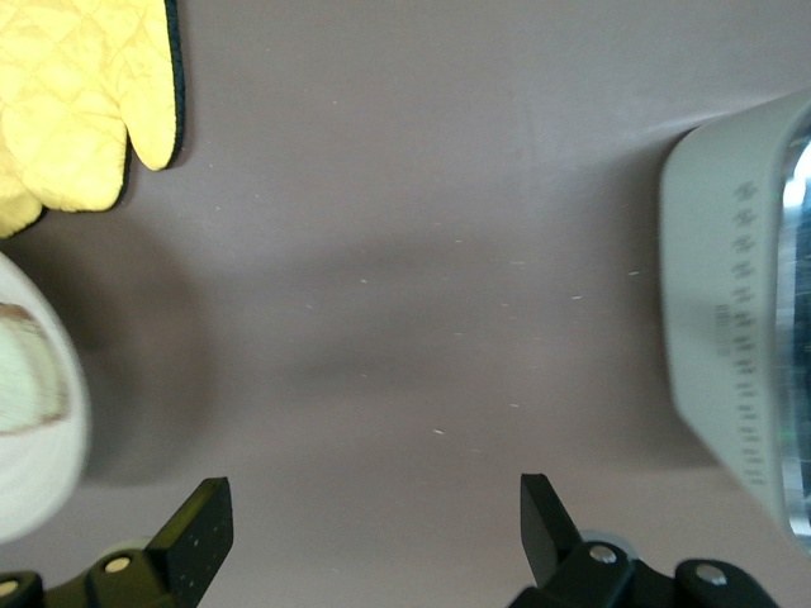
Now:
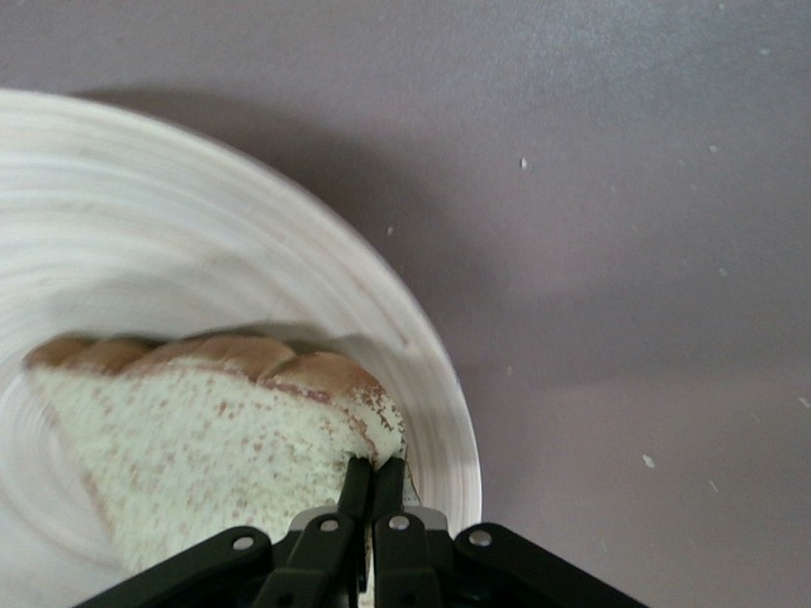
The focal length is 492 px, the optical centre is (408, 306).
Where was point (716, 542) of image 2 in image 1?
[491, 485]
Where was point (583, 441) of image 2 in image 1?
[409, 415]
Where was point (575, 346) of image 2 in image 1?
[399, 364]
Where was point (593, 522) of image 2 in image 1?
[421, 465]
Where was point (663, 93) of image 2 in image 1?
[423, 252]
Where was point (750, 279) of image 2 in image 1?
[478, 335]
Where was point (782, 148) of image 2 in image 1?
[480, 277]
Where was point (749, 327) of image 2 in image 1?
[483, 360]
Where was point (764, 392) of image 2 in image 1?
[498, 395]
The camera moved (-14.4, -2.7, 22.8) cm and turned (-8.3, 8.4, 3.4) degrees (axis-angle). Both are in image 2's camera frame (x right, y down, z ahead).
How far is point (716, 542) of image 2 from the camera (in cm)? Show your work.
In image 1: (491, 485)
Lens distortion: small
Without the rotation = (491, 485) rotated by (8.3, -8.4, -3.4) degrees = (424, 403)
Disparity in x = 424 - 716 = -292 px
Pixels from centre = 424 - 408 = 16 px
Depth = (focal length · move right - pixels from centre · move ahead) / disparity = (492 · (-14.4) - 16 · 22.8) / (-292) = (-7084.8 - 364.8) / (-292) = -7449.6 / (-292) = 25.5 cm
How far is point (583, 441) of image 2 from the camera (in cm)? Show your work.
In image 1: (409, 415)
Lens distortion: small
Without the rotation = (409, 415) rotated by (8.3, -8.4, -3.4) degrees = (341, 345)
Disparity in x = 341 - 583 = -242 px
Pixels from centre = 341 - 408 = -67 px
Depth = (focal length · move right - pixels from centre · move ahead) / disparity = (492 · (-14.4) - (-67) · 22.8) / (-242) = (-7084.8 - (-1527.6)) / (-242) = -5557.2 / (-242) = 23.0 cm
